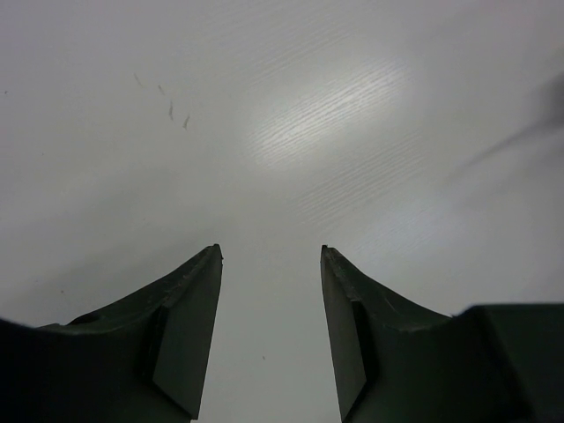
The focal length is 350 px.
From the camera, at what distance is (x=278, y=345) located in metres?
0.376

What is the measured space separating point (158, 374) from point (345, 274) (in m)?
0.059

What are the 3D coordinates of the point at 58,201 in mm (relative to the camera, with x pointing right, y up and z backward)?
(-210, 10, -317)

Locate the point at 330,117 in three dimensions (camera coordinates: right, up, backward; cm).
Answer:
(4.7, 9.7, -35.5)

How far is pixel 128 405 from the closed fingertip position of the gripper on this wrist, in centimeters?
8.8

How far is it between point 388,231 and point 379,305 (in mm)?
315

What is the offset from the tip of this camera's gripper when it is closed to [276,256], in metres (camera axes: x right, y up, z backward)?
(-0.003, -0.028, -0.214)

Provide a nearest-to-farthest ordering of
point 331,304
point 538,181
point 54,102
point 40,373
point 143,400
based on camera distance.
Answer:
point 40,373 < point 143,400 < point 331,304 < point 54,102 < point 538,181

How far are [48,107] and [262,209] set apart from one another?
0.703ft

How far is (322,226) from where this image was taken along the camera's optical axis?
36.8cm

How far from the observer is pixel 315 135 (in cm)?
35.4

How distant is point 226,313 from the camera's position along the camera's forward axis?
0.361 meters

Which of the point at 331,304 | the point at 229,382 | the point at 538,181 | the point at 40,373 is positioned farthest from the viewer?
the point at 538,181

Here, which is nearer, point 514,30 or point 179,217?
point 179,217

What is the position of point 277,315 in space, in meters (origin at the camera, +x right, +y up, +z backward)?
(-0.009, -0.111, -0.371)

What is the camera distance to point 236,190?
34.7 centimetres

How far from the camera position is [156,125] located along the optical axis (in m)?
0.325

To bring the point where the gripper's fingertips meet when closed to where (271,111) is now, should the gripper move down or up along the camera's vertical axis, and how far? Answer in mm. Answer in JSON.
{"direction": "up", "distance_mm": 118}

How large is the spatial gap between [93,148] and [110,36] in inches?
4.01

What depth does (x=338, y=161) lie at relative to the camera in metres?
0.363

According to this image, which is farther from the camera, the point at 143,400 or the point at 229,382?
the point at 229,382

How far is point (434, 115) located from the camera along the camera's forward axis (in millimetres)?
377

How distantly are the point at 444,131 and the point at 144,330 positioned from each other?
0.391 m

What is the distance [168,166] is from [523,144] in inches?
15.84

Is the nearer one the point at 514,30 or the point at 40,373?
the point at 40,373

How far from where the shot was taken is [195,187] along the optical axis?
339 mm

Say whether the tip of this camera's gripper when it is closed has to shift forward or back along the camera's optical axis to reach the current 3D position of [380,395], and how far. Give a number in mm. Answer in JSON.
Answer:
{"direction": "back", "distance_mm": 84}
